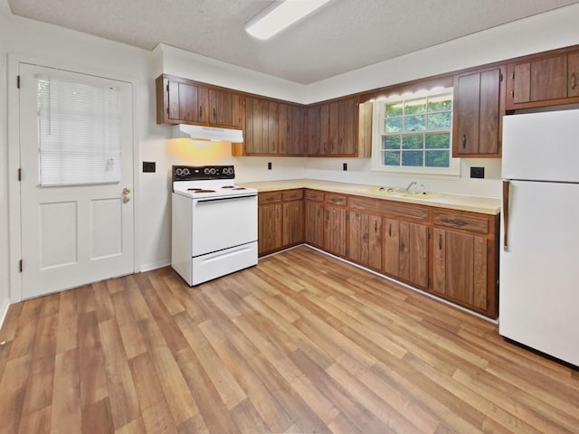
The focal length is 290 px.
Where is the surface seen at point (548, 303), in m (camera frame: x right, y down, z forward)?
(1.67, 0.56, 1.90)

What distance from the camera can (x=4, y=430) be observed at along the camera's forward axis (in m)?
1.39

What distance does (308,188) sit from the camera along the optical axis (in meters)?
4.09

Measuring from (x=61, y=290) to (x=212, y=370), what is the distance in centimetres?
202

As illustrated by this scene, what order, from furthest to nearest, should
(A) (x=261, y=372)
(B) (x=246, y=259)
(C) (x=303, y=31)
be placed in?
1. (B) (x=246, y=259)
2. (C) (x=303, y=31)
3. (A) (x=261, y=372)

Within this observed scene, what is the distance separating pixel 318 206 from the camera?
13.1 ft

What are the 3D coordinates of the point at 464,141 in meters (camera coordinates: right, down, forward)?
(1.61, -0.70, 2.72)

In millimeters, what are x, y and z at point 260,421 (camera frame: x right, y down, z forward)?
(-146, 1020, 1468)

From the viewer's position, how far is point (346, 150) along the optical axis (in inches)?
155

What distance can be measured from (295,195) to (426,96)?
1968mm

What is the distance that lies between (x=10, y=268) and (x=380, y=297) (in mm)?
3314

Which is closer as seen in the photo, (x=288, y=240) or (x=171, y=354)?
(x=171, y=354)

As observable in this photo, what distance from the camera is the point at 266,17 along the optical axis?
7.27 ft

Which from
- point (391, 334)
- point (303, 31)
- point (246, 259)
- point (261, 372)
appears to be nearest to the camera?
point (261, 372)

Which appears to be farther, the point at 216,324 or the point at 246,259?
the point at 246,259

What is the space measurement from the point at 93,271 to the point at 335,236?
2717mm

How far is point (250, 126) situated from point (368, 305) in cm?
261

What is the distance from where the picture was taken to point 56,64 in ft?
8.68

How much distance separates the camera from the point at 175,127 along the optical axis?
3.28m

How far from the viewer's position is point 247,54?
3244 mm

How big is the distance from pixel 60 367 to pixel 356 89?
154 inches

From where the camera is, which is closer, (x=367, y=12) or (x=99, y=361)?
(x=99, y=361)

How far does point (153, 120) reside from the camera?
10.7 ft
